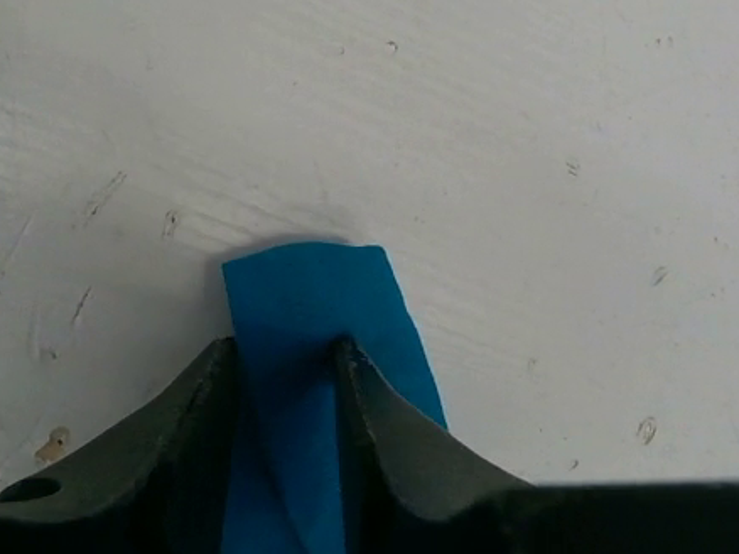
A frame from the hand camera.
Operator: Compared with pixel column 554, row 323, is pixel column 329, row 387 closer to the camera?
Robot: yes
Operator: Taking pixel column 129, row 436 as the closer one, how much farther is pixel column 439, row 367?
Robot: 8.4 cm
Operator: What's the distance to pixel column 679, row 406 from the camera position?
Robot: 20.7 cm
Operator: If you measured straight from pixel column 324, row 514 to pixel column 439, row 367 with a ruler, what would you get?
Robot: 4.6 cm
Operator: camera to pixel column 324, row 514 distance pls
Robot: 15.8 cm
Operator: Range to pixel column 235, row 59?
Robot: 14.6 cm
